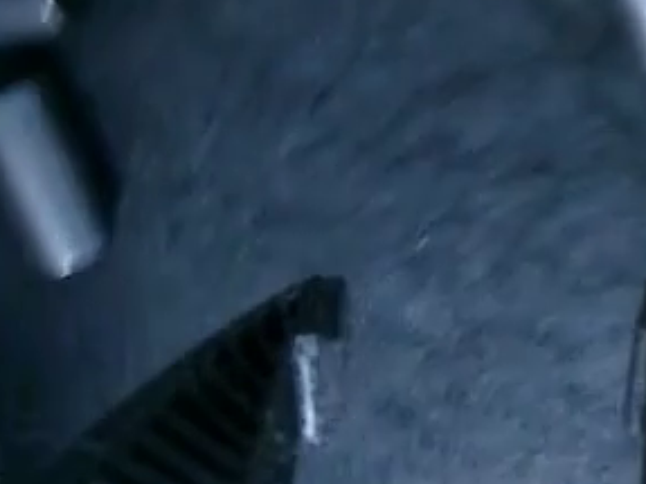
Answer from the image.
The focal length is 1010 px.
Prompt: How far away does the spot at 608,145 sit from the point where this was shot, in cm? Roughly is fine. Write numbers in words.
Response: nineteen centimetres

Prompt: How far away does the spot at 190,395 sit from the point where this was shot, in cm? Roughly is fine. Write numbers in words.
Response: eleven centimetres

Prompt: How far away does the spot at 478,248 sit from the point where this was shot, in cm? Roughly is fine. Write numbers in words.
Response: twenty centimetres

Prompt: How far away does the spot at 127,57 sit from the point where this was shot, in cm? Roughly is fine. Write numbers in words.
Response: nineteen centimetres

Prompt: How far away does the spot at 530,325 sit from the point where this was shot, in cm? Roughly is fine. Write numbers in words.
Response: twenty-one centimetres

